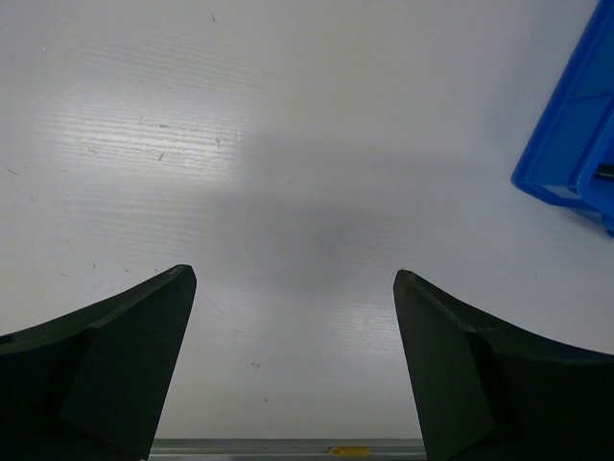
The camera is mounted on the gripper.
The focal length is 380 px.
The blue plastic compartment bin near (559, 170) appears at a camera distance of 321 millimetres.
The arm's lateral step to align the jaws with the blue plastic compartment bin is 222 millimetres right.
